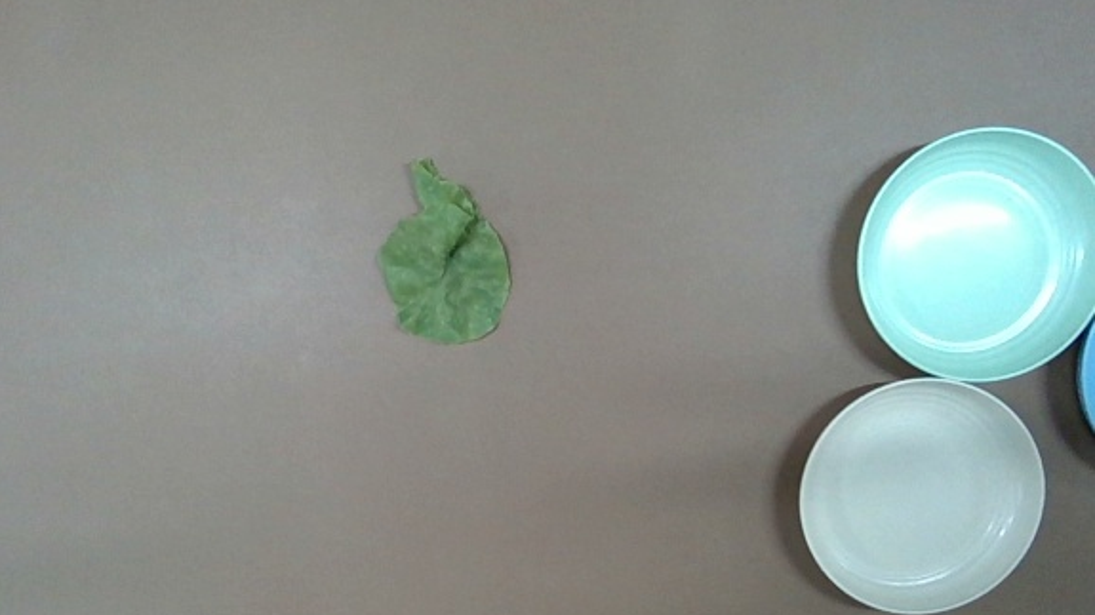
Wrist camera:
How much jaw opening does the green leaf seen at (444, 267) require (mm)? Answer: 103mm
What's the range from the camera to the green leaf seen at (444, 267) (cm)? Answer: 60.3cm
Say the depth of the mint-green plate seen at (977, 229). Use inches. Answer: 23.3in
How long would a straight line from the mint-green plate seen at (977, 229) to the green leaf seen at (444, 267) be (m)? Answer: 0.433m
